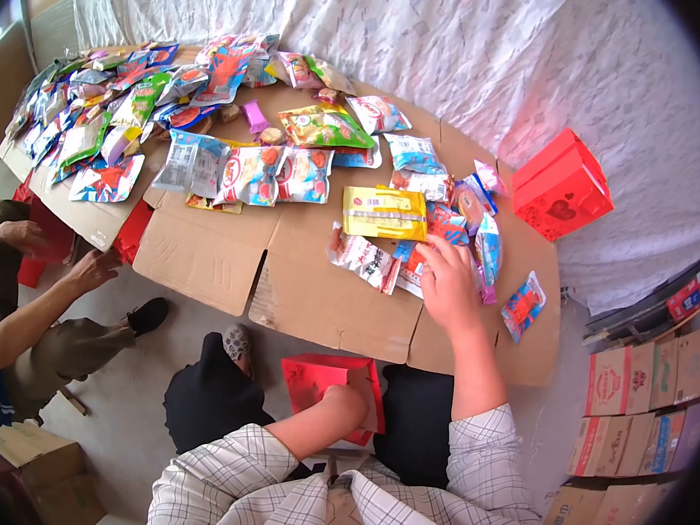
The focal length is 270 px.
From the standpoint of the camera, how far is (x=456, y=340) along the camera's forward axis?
34.8 centimetres

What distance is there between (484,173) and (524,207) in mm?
159

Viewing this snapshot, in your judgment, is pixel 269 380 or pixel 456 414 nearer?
pixel 456 414

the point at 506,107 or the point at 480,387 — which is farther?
the point at 506,107

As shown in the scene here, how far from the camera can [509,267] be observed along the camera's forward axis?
0.57m

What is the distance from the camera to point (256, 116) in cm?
46.5

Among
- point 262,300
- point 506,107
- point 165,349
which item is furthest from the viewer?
point 165,349

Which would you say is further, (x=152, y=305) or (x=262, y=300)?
(x=152, y=305)

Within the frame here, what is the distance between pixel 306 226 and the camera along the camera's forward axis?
1.438ft

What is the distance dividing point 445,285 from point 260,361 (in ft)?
2.17

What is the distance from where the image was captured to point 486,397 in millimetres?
326

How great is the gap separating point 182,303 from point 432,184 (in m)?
0.83

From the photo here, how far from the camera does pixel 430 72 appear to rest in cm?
52.8

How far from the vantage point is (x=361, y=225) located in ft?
1.50

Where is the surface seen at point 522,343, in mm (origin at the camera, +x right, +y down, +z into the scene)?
(394, 187, 504)

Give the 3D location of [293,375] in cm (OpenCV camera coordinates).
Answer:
(-13.5, 27.9, 61.3)

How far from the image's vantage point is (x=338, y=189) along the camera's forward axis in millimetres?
483

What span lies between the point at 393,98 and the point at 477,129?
10.25 inches

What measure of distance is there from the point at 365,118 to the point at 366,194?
0.20 metres

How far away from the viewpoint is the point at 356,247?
0.43 m

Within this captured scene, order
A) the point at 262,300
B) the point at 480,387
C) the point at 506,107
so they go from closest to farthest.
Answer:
1. the point at 480,387
2. the point at 262,300
3. the point at 506,107

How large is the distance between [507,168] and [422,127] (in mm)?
346

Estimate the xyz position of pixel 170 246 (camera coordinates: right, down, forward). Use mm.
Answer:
(-296, -25, 375)
